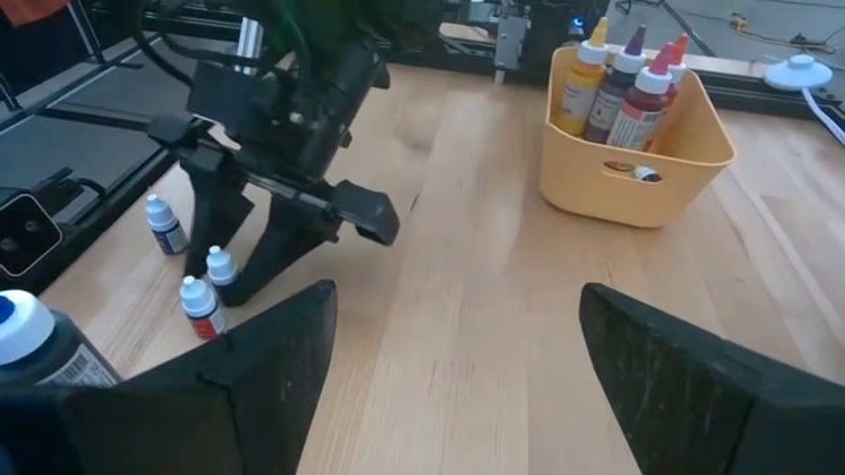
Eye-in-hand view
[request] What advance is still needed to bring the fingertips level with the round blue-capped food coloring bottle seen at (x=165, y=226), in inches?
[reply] Around 7in to go.
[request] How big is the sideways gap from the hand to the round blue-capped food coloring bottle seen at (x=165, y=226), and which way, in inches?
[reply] Should be 7in to the left.
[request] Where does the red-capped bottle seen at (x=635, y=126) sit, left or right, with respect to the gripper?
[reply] That's right.
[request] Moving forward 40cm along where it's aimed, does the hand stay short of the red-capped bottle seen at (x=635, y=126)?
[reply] no
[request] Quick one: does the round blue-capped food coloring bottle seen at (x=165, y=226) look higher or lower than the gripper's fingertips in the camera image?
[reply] The round blue-capped food coloring bottle seen at (x=165, y=226) is higher in the camera image.
